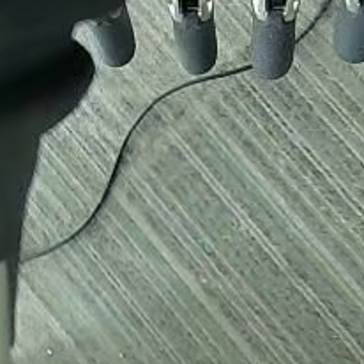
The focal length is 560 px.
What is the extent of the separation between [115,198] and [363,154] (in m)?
0.315

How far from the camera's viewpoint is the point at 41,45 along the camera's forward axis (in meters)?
0.060

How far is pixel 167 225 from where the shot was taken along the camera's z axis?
716mm

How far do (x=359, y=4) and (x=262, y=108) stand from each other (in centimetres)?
49.0

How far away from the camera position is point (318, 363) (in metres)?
0.689

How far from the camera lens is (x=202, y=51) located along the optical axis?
182 mm

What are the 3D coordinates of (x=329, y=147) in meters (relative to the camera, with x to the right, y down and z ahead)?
(0.170, -0.039, 0.633)

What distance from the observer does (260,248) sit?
684 millimetres

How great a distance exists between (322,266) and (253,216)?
99 millimetres

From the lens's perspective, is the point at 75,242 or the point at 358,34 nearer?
the point at 358,34

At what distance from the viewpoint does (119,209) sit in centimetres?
73.4

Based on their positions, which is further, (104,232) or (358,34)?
(104,232)

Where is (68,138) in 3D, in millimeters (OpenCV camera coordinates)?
(-148, -56, 737)

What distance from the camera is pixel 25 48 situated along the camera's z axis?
0.191ft

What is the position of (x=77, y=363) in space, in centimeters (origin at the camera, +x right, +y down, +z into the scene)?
(-14.2, 24.5, 79.9)

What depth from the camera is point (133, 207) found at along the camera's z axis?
727mm

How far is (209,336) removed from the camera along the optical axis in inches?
28.69

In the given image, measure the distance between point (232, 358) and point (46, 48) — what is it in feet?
2.321

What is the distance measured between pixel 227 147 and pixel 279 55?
478 mm

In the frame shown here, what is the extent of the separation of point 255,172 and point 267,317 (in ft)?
0.591
